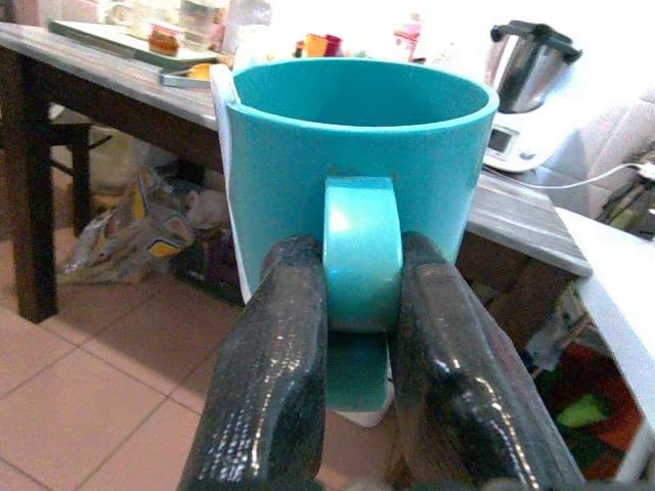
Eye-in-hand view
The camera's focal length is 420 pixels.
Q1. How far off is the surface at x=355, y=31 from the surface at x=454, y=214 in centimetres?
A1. 115.7 centimeters.

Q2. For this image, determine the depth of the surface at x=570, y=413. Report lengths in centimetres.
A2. 88.2 centimeters.

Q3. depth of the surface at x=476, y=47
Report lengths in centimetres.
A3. 92.8 centimeters.

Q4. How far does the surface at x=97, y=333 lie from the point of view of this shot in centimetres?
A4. 106.0 centimeters.

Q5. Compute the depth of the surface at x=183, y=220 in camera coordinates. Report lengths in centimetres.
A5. 121.6 centimeters.

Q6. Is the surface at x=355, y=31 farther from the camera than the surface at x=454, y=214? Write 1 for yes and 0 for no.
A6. 1

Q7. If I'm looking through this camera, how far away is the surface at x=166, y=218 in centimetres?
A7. 118.7 centimeters.

